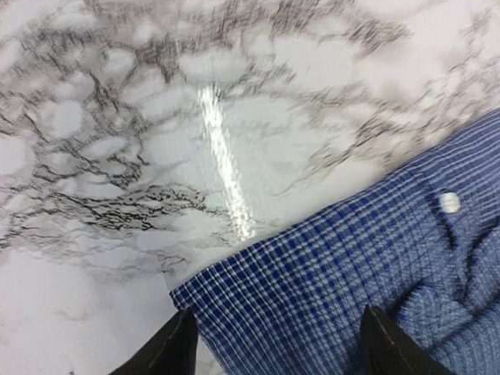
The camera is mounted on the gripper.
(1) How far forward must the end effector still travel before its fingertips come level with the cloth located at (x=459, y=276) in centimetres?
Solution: Roughly 4.6cm
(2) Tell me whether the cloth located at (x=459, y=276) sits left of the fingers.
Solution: No
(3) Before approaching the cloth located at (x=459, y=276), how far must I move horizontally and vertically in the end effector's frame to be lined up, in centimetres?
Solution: 11.2cm to the right and 3.2cm down
